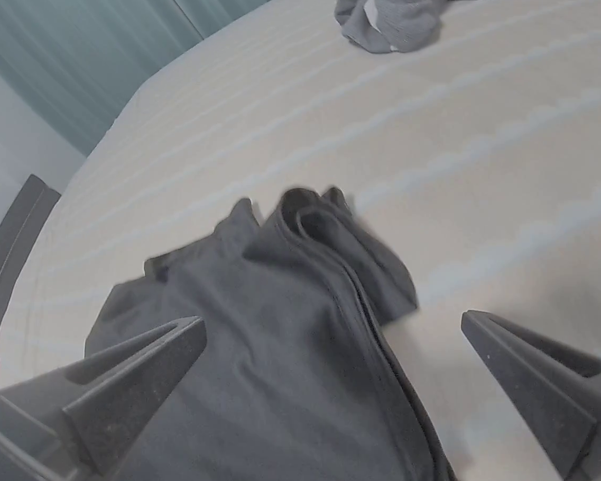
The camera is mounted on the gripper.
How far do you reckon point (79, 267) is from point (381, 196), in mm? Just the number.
502
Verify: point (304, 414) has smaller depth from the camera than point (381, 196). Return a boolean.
True
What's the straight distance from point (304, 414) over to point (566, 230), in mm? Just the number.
174
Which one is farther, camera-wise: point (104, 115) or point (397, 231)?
point (104, 115)
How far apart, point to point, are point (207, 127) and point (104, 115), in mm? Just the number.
2007
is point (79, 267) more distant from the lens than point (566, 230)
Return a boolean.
True
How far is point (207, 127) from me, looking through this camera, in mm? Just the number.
399
